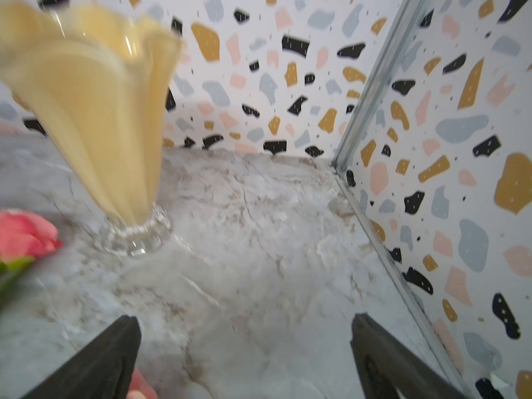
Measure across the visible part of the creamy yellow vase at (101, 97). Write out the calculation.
Real size ≈ 12.6 cm
Opposite edges: (49, 135), (181, 41)
Size in pixels = √((181 − 49)² + (135 − 41)²) = 162 px
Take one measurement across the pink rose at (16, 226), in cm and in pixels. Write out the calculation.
Real size ≈ 5.1 cm
Opposite edges: (13, 209), (22, 257)
Size in pixels = √((22 − 13)² + (257 − 209)²) = 49 px
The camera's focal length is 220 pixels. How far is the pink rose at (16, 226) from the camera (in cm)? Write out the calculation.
Depth = focal length × real size / size in pixels = 220 × 5.1 / 49 = 22.9 cm
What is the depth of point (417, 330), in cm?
27.9
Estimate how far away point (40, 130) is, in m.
0.47
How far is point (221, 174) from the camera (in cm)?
43.9
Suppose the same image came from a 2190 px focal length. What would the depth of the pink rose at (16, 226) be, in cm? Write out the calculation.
Depth = focal length × real size / size in pixels = 2190 × 5.1 / 49 = 227.9 cm
